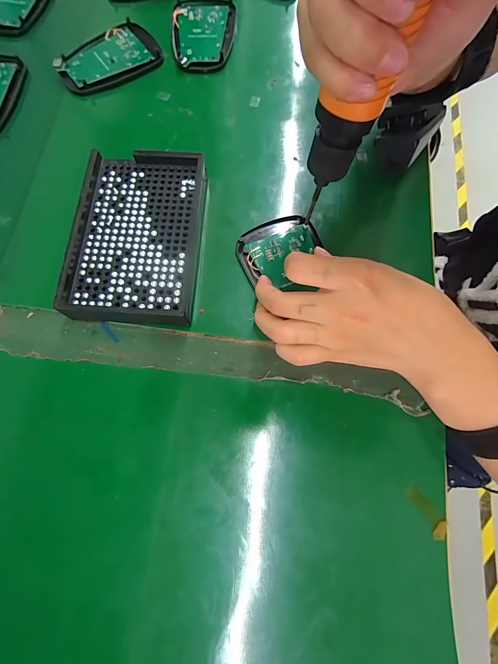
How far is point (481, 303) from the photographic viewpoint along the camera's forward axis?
240 mm

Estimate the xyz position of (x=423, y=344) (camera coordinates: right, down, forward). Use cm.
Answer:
(10.3, 0.7, 18.1)

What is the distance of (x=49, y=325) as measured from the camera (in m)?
0.232

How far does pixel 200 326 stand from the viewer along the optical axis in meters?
0.232

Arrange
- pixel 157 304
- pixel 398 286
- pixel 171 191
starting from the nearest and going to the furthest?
pixel 398 286 → pixel 157 304 → pixel 171 191

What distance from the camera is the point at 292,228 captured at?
24.8 centimetres

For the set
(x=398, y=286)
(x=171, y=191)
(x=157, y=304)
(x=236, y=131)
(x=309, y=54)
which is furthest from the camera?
(x=236, y=131)

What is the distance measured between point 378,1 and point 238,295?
166 mm

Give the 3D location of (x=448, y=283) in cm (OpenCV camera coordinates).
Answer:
(19.6, -4.8, 30.1)

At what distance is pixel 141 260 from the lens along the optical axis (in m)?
0.229

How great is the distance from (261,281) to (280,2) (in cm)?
34.1

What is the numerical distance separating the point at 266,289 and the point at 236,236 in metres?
0.069

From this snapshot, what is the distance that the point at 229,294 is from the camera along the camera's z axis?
238 millimetres

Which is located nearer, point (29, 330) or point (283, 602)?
point (283, 602)

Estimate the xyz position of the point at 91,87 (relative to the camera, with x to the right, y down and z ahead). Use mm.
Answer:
(-148, -230, 288)

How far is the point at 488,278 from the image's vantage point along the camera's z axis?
0.765ft

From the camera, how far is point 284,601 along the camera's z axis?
0.612ft

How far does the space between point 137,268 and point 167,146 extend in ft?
0.440

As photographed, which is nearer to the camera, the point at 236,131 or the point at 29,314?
the point at 29,314

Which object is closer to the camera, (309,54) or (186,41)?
(309,54)

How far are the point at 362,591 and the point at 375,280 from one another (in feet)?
0.605

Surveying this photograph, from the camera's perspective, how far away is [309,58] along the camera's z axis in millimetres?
141

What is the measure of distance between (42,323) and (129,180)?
13.1 centimetres
